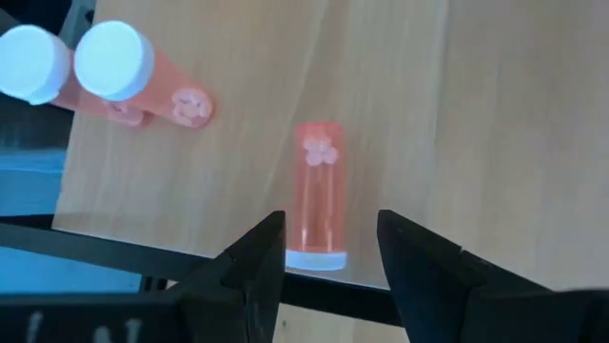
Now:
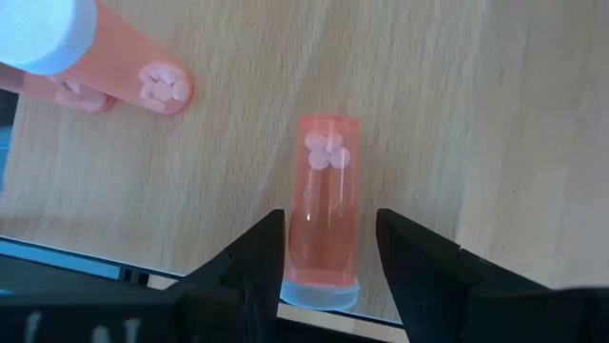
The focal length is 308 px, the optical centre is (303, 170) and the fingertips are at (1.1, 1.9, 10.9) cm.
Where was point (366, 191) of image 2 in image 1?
[351, 182]
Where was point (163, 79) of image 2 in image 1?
[190, 101]
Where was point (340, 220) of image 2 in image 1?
[330, 205]
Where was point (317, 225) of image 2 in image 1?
[312, 210]
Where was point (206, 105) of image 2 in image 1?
[224, 118]
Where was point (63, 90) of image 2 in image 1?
[113, 110]
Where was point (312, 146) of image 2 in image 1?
[308, 147]
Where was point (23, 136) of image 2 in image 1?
[77, 148]
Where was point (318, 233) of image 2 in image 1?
[313, 216]
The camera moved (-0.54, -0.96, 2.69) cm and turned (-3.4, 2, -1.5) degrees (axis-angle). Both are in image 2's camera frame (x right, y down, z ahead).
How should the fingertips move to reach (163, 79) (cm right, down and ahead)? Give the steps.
In image 1: (190, 101)
Lens distortion: small
Corrected for the turn = (190, 101) rotated by (3.4, -2, 1.5) degrees = (178, 77)
Disparity in x = 178 - 163 = 15 px
Pixels from centre = 178 - 303 = -125 px
Depth = (focal length × move right - pixels from centre × move ahead) / disparity = (308 × (-0.54) - (-125) × 2.69) / 15 = (-166.32 - (-336.25)) / 15 = 169.93 / 15 = 11.3 cm
Right of the camera = (x - centre x) × depth / focal length = (163 - 303) × 11.3 / 308 = -5.1 cm
Down from the camera = (y - centre y) × depth / focal length = (79 - 170) × 11.3 / 308 = -3.3 cm
From the fingertips = (right, down, depth) - fingertips = (-5.1, -3.3, 11.3) - (1.1, 1.9, 10.9) = (-6.2, -5.2, 0.4) cm
Between the fingers? no
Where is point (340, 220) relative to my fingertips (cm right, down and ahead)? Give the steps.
In image 1: (330, 205)
Lens distortion: small
Corrected for the turn = (330, 205) rotated by (3.4, -2, 1.5) degrees = (318, 187)
Disparity in y = 187 - 220 = -33 px
Pixels from centre = 187 - 170 = 17 px
Depth = (focal length × move down - pixels from centre × move ahead) / disparity = (308 × (-0.96) - 17 × 2.69) / (-33) = (-295.68 - 45.73) / (-33) = -341.41 / (-33) = 10.3 cm
Right of the camera = (x - centre x) × depth / focal length = (340 - 303) × 10.3 / 308 = 1.2 cm
Down from the camera = (y - centre y) × depth / focal length = (220 - 170) × 10.3 / 308 = 1.7 cm
From the fingertips = (right, down, depth) - fingertips = (1.2, 1.7, 10.3) - (1.1, 1.9, 10.9) = (0.1, -0.2, -0.6) cm
Between the fingers? yes
